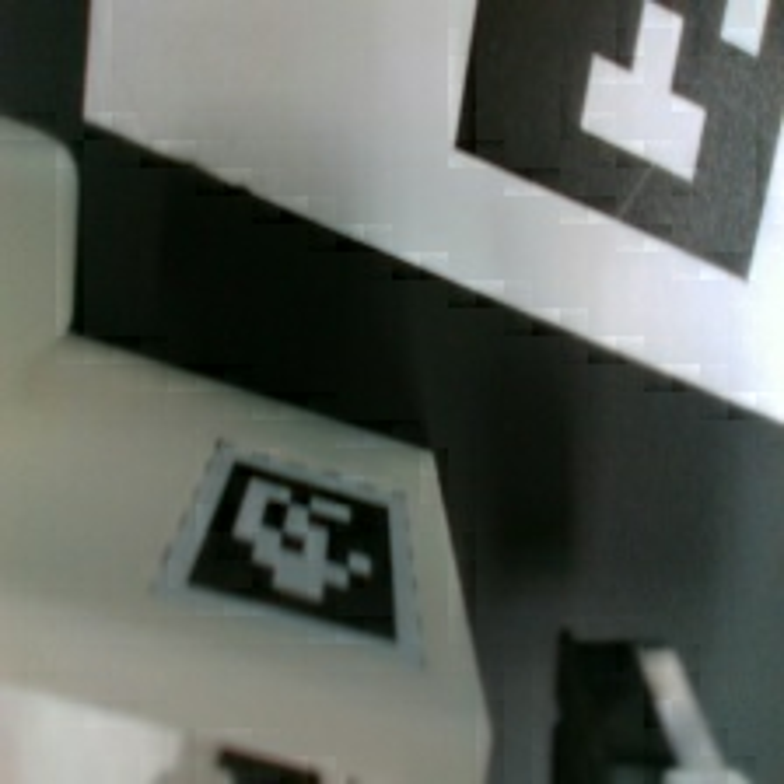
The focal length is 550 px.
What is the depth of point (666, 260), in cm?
8.6
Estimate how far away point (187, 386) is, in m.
0.080
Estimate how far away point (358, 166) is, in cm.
8.2
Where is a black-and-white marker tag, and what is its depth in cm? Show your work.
Position in the image: (264, 533)
Opposite edges: (190, 517), (412, 579)
Apparent size = sqrt((412 - 190)^2 + (579 - 517)^2) = 230 px
True size ≈ 2.4 cm
Distance from the camera = focal length * true size / apparent size = 550 * 2.4 / 230 = 5.7 cm
